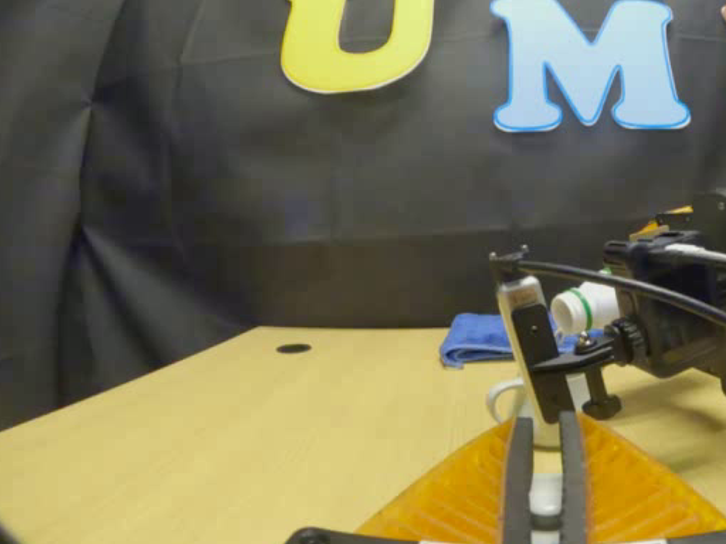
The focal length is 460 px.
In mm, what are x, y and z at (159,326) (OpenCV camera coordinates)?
(-459, 141, 922)

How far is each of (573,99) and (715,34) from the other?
37.7cm

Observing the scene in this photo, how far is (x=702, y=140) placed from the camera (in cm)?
61.0

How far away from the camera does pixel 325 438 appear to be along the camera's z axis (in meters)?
0.397

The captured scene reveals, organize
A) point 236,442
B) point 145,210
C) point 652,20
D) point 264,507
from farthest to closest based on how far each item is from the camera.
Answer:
point 145,210 > point 652,20 > point 236,442 > point 264,507

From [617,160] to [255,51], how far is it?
0.730 metres

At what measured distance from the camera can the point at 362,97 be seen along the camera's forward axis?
0.755 m

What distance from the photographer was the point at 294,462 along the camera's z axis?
0.351 metres

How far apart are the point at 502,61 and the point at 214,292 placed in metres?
0.747

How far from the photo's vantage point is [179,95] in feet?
2.715

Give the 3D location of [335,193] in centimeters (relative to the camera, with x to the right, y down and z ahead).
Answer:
(-5.3, -15.2, 79.1)

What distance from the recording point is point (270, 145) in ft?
2.628

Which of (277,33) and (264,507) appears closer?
(264,507)

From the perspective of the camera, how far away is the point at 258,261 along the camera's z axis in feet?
2.811

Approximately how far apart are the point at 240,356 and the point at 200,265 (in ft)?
0.918

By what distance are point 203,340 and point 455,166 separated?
2.121 feet

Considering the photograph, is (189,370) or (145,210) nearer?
(189,370)

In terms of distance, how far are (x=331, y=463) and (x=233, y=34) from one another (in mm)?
874

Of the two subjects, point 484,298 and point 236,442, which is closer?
point 236,442

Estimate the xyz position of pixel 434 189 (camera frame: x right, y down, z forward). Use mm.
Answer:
(118, -158, 747)

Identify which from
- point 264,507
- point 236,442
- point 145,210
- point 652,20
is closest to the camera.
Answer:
point 264,507

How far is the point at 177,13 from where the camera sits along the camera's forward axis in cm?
82.8

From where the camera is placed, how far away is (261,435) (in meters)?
0.408
